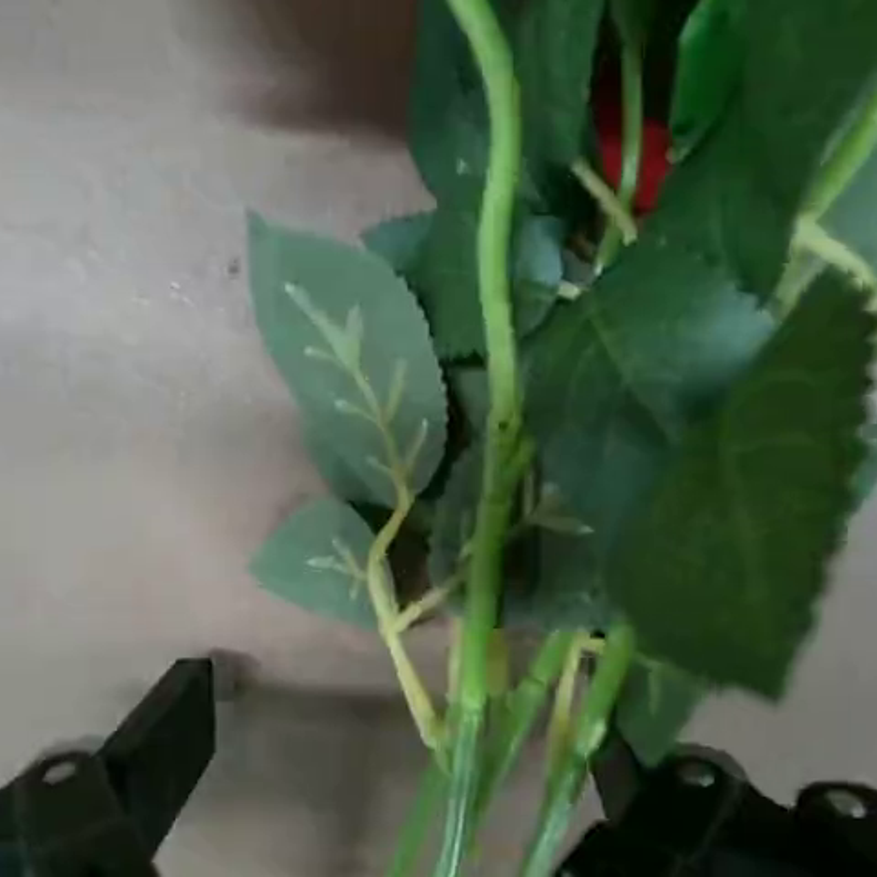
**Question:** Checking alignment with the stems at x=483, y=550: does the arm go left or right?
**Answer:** Right.

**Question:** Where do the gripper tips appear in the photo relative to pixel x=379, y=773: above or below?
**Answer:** Above.

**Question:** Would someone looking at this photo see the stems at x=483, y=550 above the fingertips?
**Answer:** Yes.

